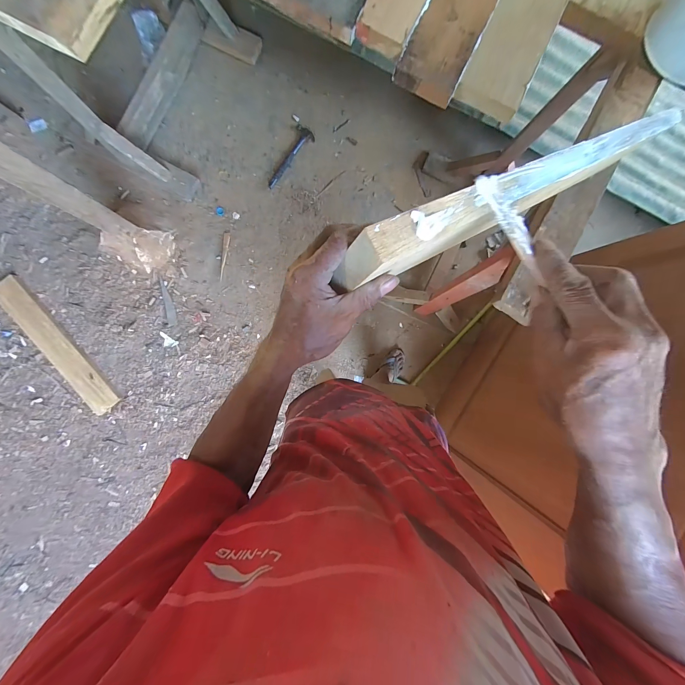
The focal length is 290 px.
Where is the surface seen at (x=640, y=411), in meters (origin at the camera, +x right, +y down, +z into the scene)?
(0.197, 0.045, 0.192)

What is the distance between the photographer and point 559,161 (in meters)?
0.320

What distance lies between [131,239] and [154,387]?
0.619 metres

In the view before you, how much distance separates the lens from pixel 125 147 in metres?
1.214

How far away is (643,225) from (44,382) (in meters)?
2.875

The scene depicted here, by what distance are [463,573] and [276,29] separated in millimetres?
2067

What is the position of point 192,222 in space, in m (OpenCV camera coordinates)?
(-0.687, -0.552, 1.336)

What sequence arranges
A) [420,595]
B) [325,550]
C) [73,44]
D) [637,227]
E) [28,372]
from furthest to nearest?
[637,227] → [28,372] → [73,44] → [325,550] → [420,595]

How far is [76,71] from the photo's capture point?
54.70 inches

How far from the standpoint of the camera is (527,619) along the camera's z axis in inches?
7.85

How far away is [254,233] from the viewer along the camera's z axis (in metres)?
1.384

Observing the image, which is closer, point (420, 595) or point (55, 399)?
point (420, 595)

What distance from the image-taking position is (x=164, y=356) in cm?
126.6

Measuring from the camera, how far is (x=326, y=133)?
1.420 m

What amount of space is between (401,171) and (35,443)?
6.842 feet

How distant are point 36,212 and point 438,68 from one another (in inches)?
68.08

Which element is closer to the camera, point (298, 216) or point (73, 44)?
point (73, 44)

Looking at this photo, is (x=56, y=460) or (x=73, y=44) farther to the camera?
(x=56, y=460)

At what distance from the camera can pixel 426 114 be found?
137.6 centimetres

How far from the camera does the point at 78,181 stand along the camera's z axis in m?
1.334

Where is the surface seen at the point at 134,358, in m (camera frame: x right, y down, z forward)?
(-0.900, 0.071, 1.261)

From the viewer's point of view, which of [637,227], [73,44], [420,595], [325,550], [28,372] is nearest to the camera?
[420,595]

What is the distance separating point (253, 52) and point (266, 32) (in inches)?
3.95
